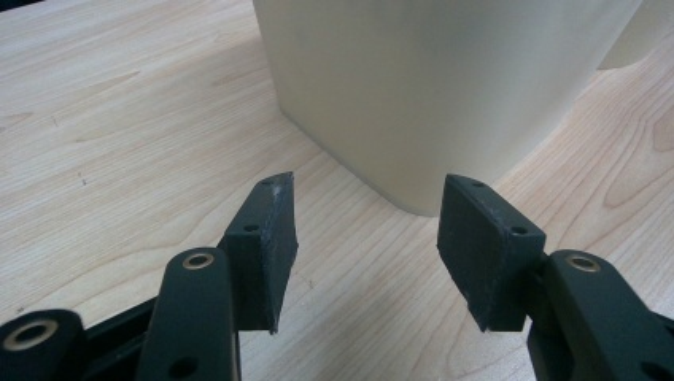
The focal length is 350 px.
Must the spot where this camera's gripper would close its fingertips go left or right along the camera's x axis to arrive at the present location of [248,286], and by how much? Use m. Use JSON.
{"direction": "left", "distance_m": 0.029}

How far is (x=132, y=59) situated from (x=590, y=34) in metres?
0.292

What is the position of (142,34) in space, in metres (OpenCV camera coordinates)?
(-0.166, -0.134, 0.292)

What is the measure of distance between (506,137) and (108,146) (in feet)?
0.707

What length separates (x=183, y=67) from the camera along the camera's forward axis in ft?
0.843

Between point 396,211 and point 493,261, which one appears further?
point 396,211

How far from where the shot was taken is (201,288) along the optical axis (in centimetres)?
6.2

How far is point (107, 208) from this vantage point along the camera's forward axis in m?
0.177

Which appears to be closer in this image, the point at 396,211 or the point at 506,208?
the point at 506,208

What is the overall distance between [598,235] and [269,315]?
0.156 meters

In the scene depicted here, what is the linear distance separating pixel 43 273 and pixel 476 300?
0.594 ft

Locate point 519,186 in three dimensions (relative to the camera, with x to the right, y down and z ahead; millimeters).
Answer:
(93, -2, 176)

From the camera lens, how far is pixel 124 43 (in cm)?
28.4

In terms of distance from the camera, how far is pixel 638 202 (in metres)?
0.167

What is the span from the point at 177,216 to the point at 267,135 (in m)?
0.069

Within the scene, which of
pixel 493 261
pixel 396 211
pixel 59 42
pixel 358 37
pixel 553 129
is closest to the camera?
pixel 493 261

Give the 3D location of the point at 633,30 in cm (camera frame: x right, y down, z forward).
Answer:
(19.4, -10.5, 22.5)

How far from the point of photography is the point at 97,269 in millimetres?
155

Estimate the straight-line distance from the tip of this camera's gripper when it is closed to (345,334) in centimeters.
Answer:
5.3

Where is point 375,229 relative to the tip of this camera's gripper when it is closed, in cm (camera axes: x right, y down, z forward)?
(0.9, 1.1, 5.0)

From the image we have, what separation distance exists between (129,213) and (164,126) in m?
0.066

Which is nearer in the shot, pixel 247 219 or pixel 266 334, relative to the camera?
pixel 247 219

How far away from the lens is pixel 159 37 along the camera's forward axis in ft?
0.946

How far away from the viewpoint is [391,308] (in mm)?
140

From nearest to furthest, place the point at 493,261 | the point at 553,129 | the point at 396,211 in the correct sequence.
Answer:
the point at 493,261, the point at 396,211, the point at 553,129

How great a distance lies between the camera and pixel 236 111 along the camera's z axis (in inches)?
8.74

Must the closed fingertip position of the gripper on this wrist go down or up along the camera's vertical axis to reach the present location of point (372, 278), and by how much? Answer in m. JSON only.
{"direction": "down", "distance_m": 0.030}
